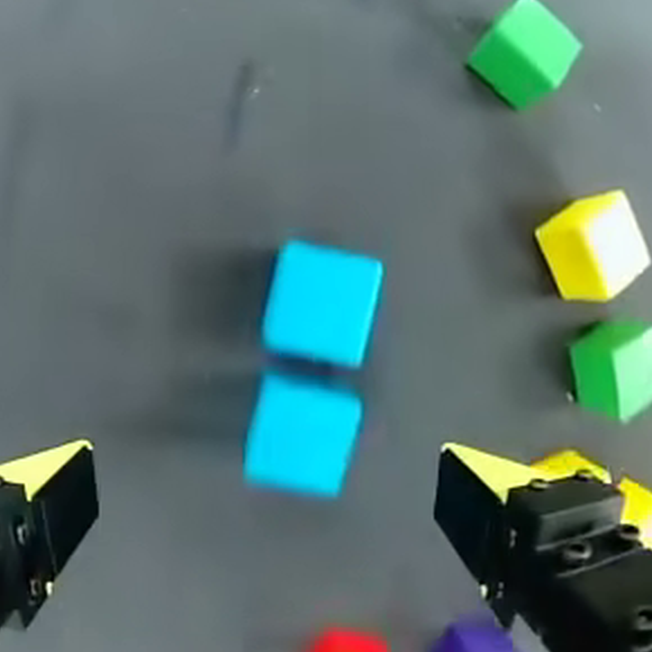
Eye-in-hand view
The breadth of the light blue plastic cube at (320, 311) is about three centimetres.
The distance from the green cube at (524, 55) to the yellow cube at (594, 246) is seven centimetres.
